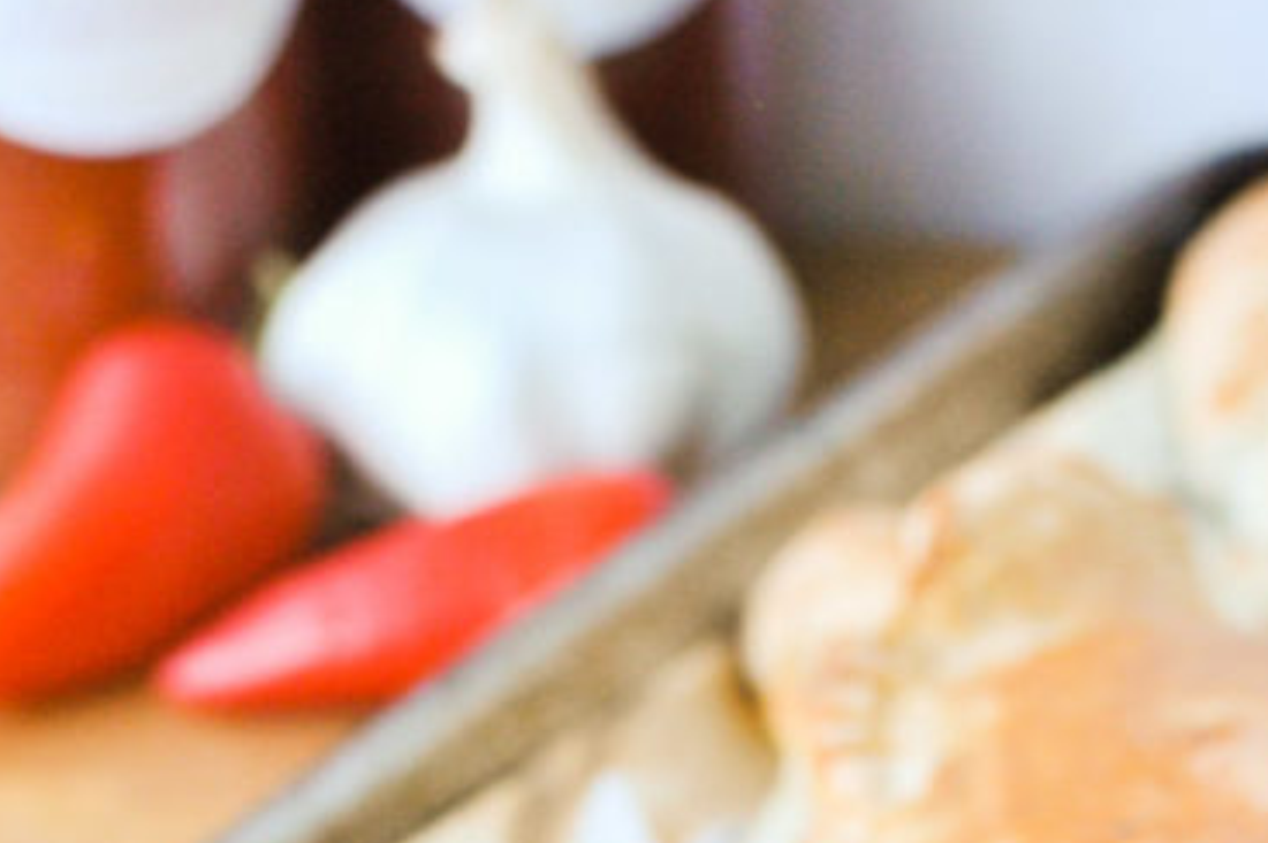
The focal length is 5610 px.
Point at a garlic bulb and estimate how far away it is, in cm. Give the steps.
Location: (533, 298)
Opposite edges: (264, 323), (786, 271)
Span in pixels = sqrt((786 - 264)**2 + (323 - 271)**2) = 525 px
Actual span ~ 5.6 cm
Depth = focal length * actual span / span in pixels = 5610 * 5.6 / 525 = 59.8 cm
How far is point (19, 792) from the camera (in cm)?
57.1
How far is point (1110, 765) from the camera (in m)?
0.501
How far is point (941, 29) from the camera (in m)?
0.680
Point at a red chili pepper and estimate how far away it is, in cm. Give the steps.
Location: (405, 599)
Opposite edges: (164, 696), (672, 488)
Span in pixels = sqrt((672 - 164)**2 + (696 - 488)**2) = 549 px
Actual span ~ 5.7 cm
Depth = focal length * actual span / span in pixels = 5610 * 5.7 / 549 = 58.2 cm
